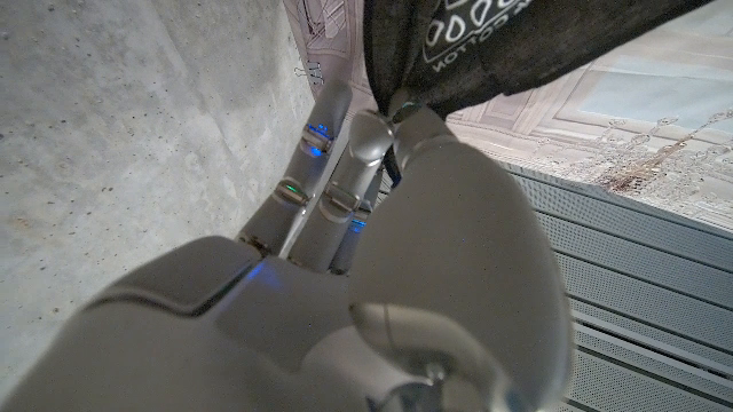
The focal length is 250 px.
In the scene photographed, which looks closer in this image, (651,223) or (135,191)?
(135,191)

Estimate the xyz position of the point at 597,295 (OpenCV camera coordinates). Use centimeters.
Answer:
(103.4, 34.3, 116.5)

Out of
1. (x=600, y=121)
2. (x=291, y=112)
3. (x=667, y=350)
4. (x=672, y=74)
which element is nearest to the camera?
(x=672, y=74)

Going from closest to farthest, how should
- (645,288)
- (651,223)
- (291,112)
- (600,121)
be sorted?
(600,121), (291,112), (645,288), (651,223)

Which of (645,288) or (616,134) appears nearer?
(616,134)

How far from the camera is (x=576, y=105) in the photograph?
0.410 metres

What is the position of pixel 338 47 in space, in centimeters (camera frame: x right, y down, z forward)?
(-7.3, -34.3, 56.5)

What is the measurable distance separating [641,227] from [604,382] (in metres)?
0.843

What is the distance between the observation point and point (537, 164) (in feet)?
1.768

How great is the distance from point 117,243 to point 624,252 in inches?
75.27

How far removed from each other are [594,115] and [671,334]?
132.6 cm

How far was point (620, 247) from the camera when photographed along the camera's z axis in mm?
1292

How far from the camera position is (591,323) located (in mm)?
1108

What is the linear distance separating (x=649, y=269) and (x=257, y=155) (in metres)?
1.813

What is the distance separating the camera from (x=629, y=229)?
1349mm

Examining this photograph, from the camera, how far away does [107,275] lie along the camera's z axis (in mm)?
438

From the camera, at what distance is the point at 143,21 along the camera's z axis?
382 millimetres

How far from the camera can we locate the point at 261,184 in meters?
0.798

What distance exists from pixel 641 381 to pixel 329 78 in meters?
1.548

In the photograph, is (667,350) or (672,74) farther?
(667,350)

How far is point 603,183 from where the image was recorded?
0.533 metres

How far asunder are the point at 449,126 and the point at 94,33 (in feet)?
1.851

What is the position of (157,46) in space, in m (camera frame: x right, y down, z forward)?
(-0.343, -0.250, 0.408)
